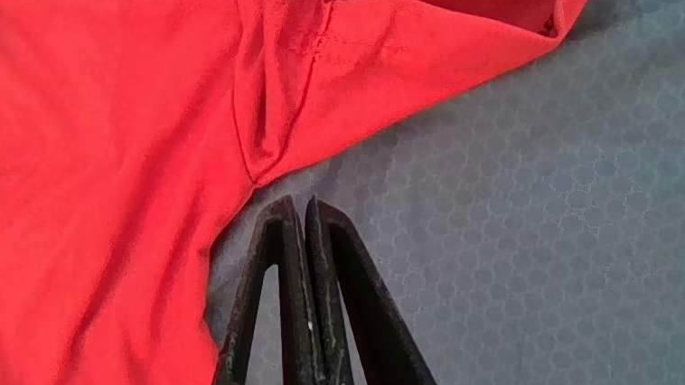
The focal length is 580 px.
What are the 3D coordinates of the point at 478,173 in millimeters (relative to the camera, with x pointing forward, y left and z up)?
(225, -49, 7)

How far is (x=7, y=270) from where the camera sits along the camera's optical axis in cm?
22.2

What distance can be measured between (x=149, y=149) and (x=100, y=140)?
0.020m

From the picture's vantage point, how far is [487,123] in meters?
0.223

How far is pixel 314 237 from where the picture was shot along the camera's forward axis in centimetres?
11.3

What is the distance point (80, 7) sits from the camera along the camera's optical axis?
21.0cm

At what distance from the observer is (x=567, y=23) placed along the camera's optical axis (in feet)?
0.647

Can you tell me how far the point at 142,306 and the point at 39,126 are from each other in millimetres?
82

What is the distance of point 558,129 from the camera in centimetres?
22.3

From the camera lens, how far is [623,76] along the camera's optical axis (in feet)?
0.720

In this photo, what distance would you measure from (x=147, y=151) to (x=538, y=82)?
0.145m

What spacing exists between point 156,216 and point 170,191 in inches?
0.46

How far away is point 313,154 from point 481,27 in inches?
2.61

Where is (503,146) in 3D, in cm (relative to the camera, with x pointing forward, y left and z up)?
(22.4, -5.8, 1.6)

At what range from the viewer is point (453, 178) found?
0.740ft

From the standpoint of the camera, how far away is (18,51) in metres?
0.215

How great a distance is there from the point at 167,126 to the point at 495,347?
0.491ft

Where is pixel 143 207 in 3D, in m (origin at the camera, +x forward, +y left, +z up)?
(0.219, 0.078, -0.006)
